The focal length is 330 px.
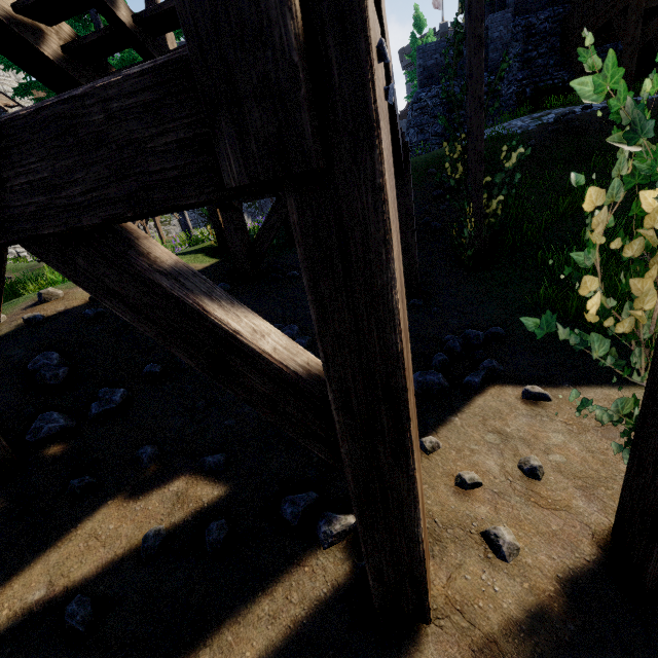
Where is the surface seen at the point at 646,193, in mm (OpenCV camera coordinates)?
(1289, -549, 1337)

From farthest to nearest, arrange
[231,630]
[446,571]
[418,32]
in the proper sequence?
1. [418,32]
2. [446,571]
3. [231,630]

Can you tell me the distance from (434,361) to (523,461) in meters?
1.51

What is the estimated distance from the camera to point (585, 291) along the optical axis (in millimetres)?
1497

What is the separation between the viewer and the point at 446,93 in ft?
19.9

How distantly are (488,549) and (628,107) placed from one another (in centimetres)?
228

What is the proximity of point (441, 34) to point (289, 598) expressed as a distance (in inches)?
3027

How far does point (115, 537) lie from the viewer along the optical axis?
222cm

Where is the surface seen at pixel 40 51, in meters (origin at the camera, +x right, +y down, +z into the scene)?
(-2.63, -2.52, 3.00)

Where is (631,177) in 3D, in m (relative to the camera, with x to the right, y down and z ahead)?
(1.28, -0.64, 1.39)

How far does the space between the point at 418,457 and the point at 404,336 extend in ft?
2.40

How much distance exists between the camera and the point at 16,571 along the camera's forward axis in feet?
6.66

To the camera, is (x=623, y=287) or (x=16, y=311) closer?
(x=623, y=287)

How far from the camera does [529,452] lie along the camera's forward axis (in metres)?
2.60

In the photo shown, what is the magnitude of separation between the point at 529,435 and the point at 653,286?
169 centimetres

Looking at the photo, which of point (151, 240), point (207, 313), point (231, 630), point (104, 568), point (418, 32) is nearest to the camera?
point (207, 313)

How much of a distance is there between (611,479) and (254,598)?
97.7 inches

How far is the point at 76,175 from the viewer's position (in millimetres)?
1120

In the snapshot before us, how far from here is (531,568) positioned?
187 cm

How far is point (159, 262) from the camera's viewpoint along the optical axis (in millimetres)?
1366

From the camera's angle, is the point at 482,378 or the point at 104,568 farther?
the point at 482,378

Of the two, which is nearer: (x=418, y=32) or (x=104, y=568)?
(x=104, y=568)

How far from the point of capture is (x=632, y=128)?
121cm
